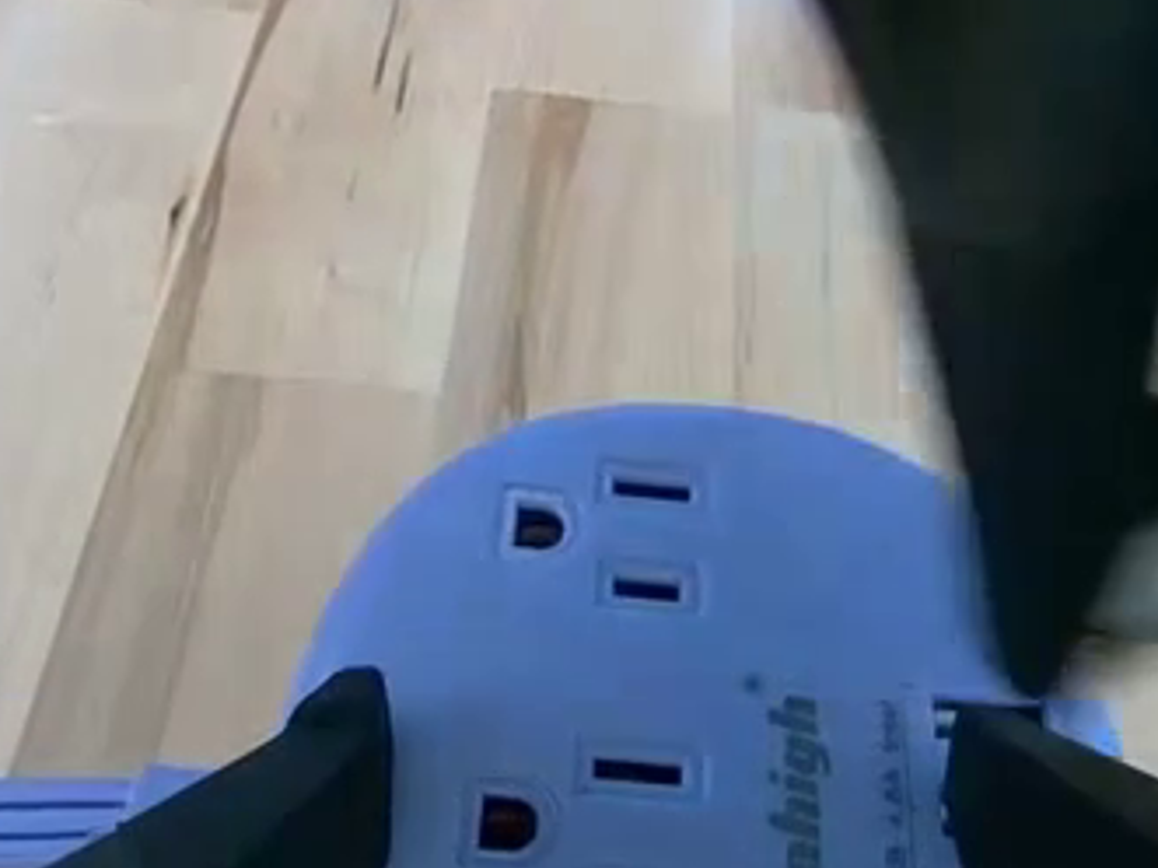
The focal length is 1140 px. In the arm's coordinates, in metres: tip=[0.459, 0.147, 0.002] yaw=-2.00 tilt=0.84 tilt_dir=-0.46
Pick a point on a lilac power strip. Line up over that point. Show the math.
Lilac power strip: pixel (648, 789)
Going straight down, the gripper lands at: (677, 756)
Error right in the picture ≈ -0.003 m
Error up in the picture ≈ -0.003 m
Picture right, in the arm's axes = (cos(yaw), sin(yaw)) = (cos(-2.00), sin(-2.00)) = (-0.416, -0.909)
Picture up, in the arm's axes = (-sin(yaw), cos(yaw)) = (0.909, -0.416)
Move = error right × picture right + error up × picture up = -0.003 × (-0.416, -0.909) + (-0.003) × (0.909, -0.416) = (-0.001, 0.004) m
Target = tip + move = (0.459, 0.147) + (-0.001, 0.004) = (0.458, 0.151) m
Distance to move = √((-0.001)² + 0.004²) = 0.004 m
Lined up before the move (within 0.02 m)? 0.004 < 0.02, so yes
